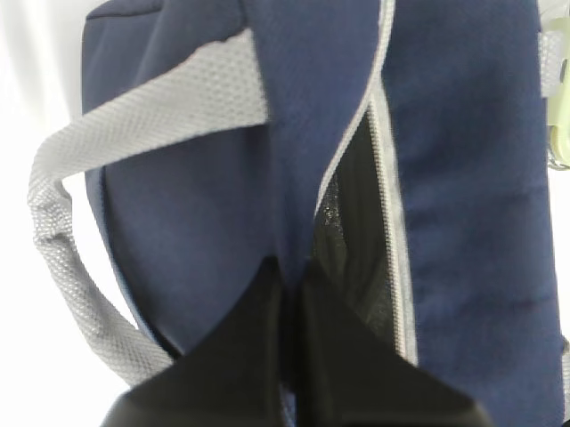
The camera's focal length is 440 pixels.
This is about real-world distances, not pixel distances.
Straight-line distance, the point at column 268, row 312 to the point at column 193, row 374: 2.5 centimetres.
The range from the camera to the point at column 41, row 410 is 31.9 centimetres.
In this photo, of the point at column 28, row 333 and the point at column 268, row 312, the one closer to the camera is the point at column 268, row 312.
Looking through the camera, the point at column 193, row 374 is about 6.4 centimetres away.
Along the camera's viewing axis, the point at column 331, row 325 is 8.3 centimetres out.
